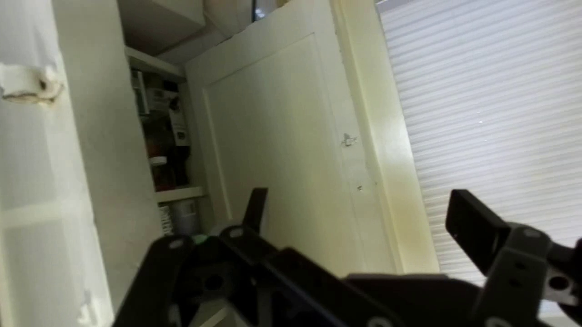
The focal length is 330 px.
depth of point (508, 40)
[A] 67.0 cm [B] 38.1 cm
A
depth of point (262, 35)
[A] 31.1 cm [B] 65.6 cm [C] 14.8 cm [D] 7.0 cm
B
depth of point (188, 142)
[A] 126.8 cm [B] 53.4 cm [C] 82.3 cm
C
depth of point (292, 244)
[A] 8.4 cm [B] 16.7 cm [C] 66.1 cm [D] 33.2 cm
C
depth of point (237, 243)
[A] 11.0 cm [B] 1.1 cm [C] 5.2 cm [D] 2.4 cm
A
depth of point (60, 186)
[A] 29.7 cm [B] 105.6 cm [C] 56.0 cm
A
